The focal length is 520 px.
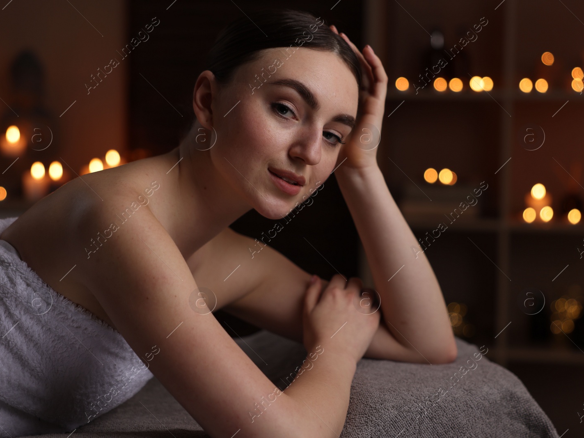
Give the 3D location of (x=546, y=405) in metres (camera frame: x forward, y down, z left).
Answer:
(2.69, 0.97, -1.32)

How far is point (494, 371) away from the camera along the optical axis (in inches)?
37.3

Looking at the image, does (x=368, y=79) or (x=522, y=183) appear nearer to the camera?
(x=368, y=79)

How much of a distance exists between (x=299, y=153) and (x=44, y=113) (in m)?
2.31

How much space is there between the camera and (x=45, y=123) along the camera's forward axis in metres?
2.66

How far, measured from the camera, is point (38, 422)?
879mm

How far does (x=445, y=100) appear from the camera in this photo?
8.34ft

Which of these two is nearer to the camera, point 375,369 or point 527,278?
point 375,369

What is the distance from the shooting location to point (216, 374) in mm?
628

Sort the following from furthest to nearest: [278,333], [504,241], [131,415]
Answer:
[504,241] → [278,333] → [131,415]

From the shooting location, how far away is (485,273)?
2.66m

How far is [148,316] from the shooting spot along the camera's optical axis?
639 millimetres

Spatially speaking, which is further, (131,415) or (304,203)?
(304,203)

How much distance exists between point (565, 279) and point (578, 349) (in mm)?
405

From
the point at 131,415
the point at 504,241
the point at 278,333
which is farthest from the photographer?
the point at 504,241

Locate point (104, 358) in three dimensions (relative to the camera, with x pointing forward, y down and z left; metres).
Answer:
(0.83, 0.23, 0.31)

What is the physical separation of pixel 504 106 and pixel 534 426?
5.82ft

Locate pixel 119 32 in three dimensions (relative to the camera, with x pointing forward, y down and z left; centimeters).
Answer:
(270, -98, 91)

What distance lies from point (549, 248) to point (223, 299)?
2136mm

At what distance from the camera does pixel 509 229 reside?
2354mm

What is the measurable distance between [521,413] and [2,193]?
2575mm

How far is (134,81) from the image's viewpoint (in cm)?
270

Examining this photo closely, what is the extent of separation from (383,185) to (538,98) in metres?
1.65
